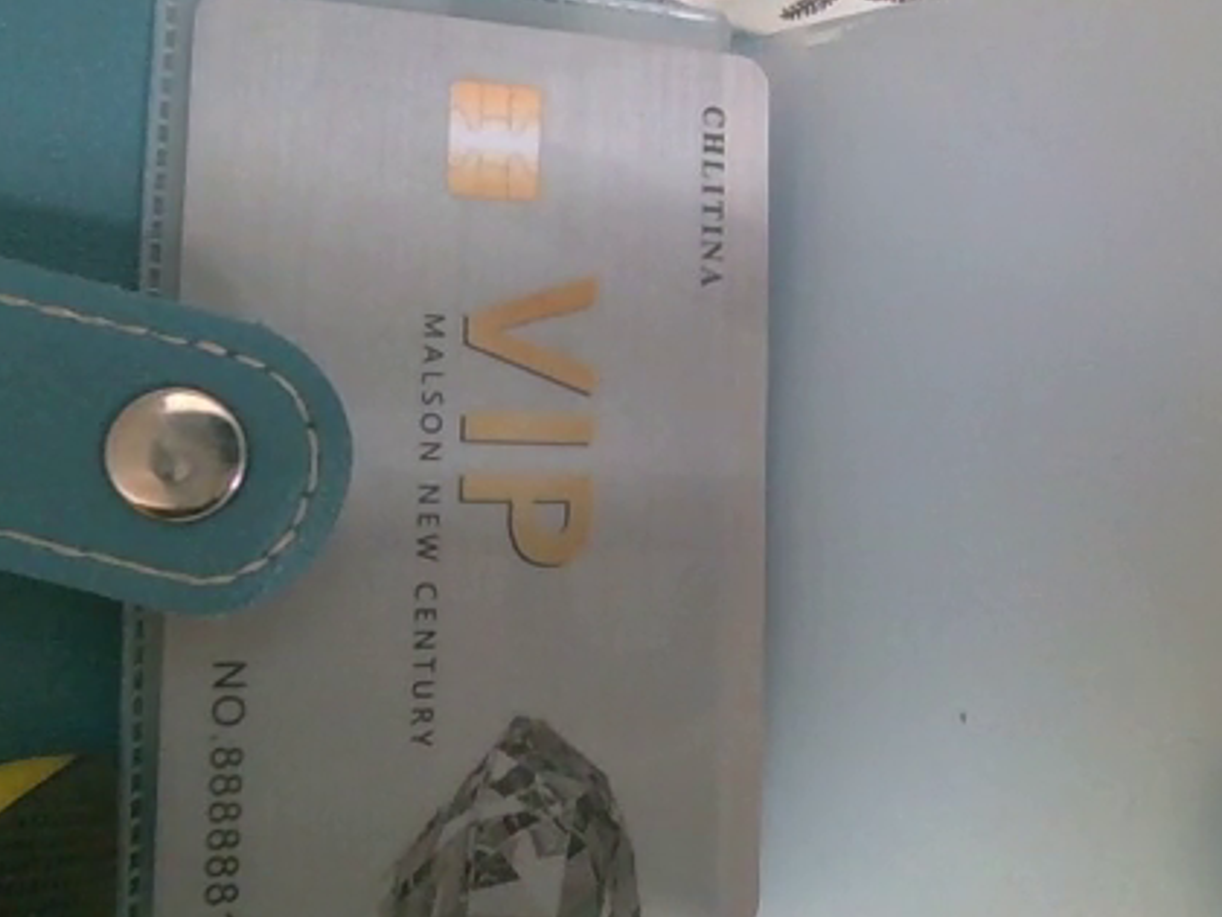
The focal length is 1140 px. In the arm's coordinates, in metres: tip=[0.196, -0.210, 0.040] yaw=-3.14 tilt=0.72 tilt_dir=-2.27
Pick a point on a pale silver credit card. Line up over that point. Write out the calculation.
Pale silver credit card: pixel (475, 749)
Spot straight below the gripper: (607, 769)
Offset right in the image ≈ -0.012 m
Offset up in the image ≈ 0.003 m
Image right, in the arm's axes = (cos(yaw), sin(yaw)) = (cos(-3.14), sin(-3.14)) = (-1.000, -0.002)
Image up, in the arm's axes = (-sin(yaw), cos(yaw)) = (0.002, -1.000)
Move = offset right · image right + offset up · image up = -0.012 · (-1.000, -0.002) + 0.003 · (0.002, -1.000) = (0.012, -0.003) m
Target = tip + move = (0.196, -0.210) + (0.012, -0.003) = (0.208, -0.213) m
Distance to move = √(0.012² + (-0.003)²) = 0.012 m
Lined up already (within 0.02 m)? 0.012 < 0.02, so yes
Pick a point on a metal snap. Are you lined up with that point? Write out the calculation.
Metal snap: pixel (176, 443)
Spot straight below the gripper: (607, 769)
Offset right in the image ≈ -0.038 m
Offset up in the image ≈ 0.030 m
Image right, in the arm's axes = (cos(yaw), sin(yaw)) = (cos(-3.14), sin(-3.14)) = (-1.000, -0.002)
Image up, in the arm's axes = (-sin(yaw), cos(yaw)) = (0.002, -1.000)
Move = offset right · image right + offset up · image up = -0.038 · (-1.000, -0.002) + 0.030 · (0.002, -1.000) = (0.038, -0.030) m
Target = tip + move = (0.196, -0.210) + (0.038, -0.030) = (0.234, -0.240) m
Distance to move = √(0.038² + (-0.030)²) = 0.048 m
Lined up (within 0.02 m)? 0.048 ≥ 0.02, so no
